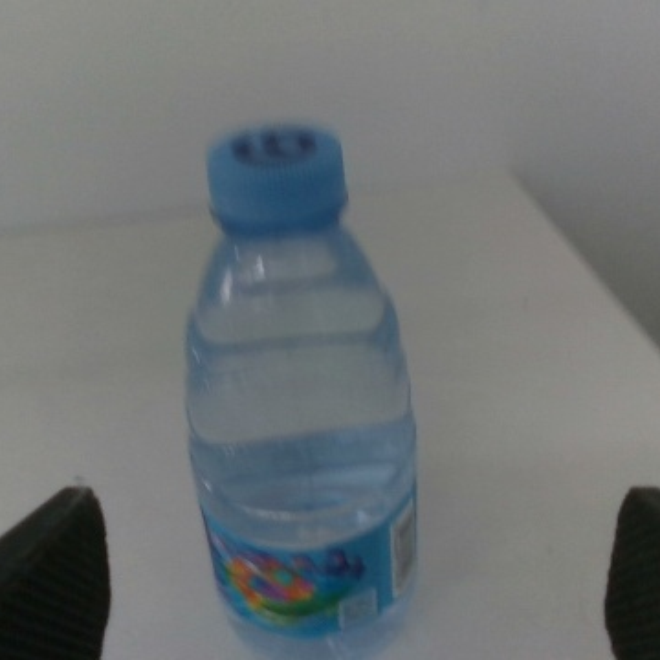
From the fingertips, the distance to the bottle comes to 85 mm.
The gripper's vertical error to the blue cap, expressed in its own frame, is 44 mm up.
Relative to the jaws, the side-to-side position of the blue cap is 15 mm left.
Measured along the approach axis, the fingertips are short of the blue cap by 69 mm.
